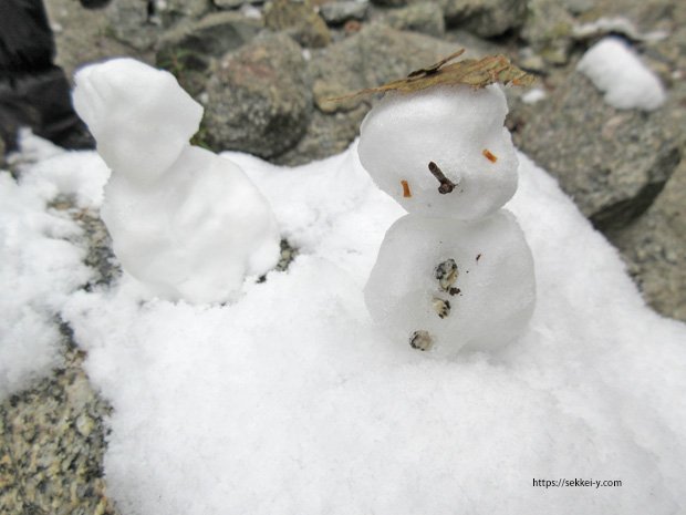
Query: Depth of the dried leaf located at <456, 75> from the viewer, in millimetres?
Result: Approx. 315 millimetres
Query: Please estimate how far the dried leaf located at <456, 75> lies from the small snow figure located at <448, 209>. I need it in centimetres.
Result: Approx. 6.6 centimetres
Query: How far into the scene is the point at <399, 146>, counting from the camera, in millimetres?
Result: Approx. 326 millimetres
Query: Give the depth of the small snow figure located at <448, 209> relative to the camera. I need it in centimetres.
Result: Approx. 34.1 centimetres
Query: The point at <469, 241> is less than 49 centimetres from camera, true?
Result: Yes
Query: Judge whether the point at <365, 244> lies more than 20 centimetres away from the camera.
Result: Yes
